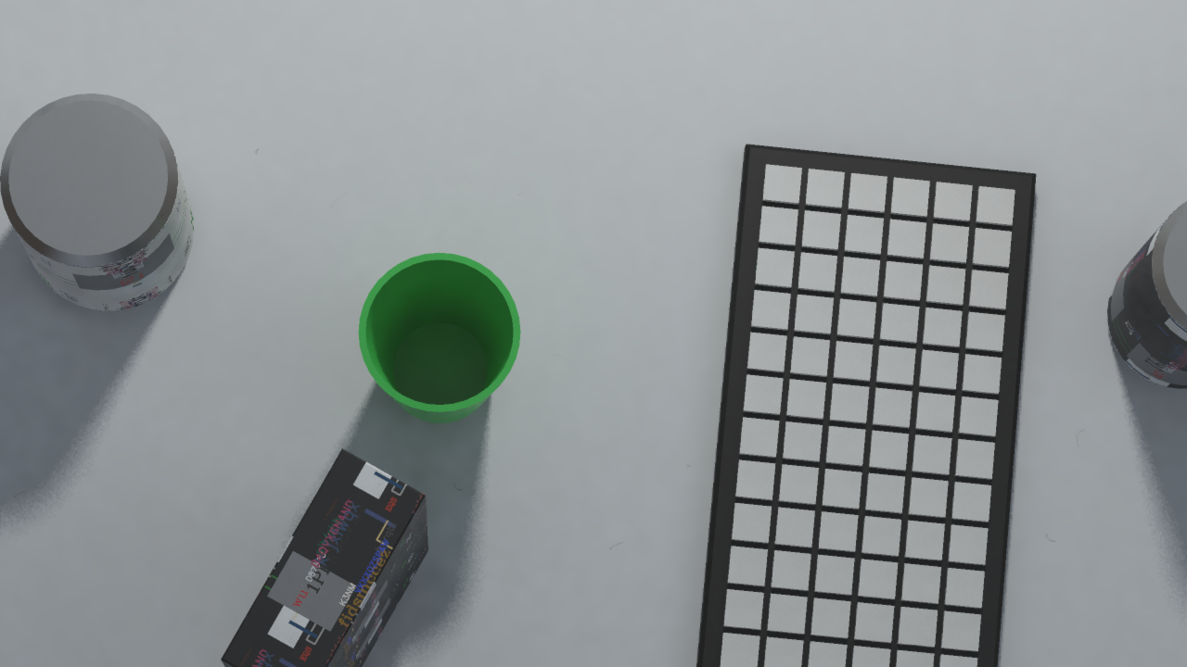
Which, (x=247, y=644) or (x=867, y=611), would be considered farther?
(x=867, y=611)

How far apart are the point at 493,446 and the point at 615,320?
7.8cm

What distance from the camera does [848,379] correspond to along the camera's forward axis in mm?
1733

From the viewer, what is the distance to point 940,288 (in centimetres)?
173.9

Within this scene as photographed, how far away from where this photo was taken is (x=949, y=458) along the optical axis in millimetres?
1725

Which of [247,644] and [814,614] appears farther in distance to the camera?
[814,614]

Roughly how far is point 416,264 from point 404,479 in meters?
0.123

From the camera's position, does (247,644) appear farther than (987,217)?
No

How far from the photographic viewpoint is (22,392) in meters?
1.733

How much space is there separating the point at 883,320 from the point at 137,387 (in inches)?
12.97

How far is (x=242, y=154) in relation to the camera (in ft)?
5.760

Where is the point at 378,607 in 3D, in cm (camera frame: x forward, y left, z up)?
(162.6, 8.8, -11.3)

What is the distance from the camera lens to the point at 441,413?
1654 millimetres

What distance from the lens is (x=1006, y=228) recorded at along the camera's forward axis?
1747 mm

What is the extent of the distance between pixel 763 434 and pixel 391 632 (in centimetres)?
18.4

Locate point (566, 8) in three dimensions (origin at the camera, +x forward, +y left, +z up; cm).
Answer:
(177.2, 1.2, 14.6)

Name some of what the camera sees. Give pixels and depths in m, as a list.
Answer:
- can (97, 201): 1.637 m

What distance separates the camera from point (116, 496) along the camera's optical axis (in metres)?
1.727
